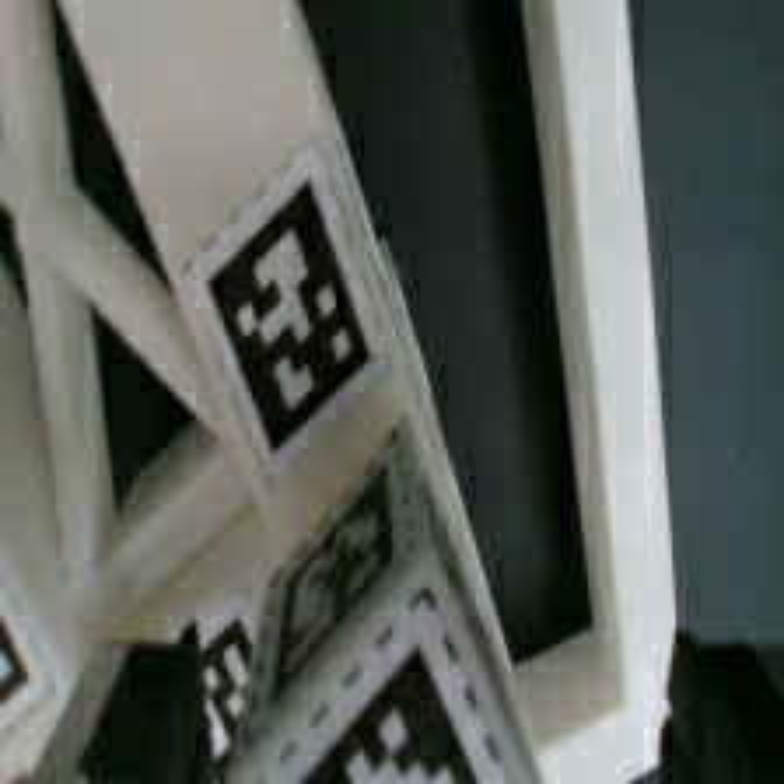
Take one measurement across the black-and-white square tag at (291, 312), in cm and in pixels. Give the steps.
Actual size ≈ 2.6 cm
Endpoints: (216, 340), (361, 288)
Apparent size = √((361 − 216)² + (340 − 288)²) = 154 px
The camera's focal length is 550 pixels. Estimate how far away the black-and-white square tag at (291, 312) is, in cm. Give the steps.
Depth = focal length × actual size / apparent size = 550 × 2.6 / 154 = 9.3 cm
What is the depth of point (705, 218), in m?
0.203
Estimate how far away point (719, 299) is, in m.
0.209
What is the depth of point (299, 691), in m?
0.070
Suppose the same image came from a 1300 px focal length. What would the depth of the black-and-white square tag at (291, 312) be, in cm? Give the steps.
Depth = focal length × actual size / apparent size = 1300 × 2.6 / 154 = 21.9 cm
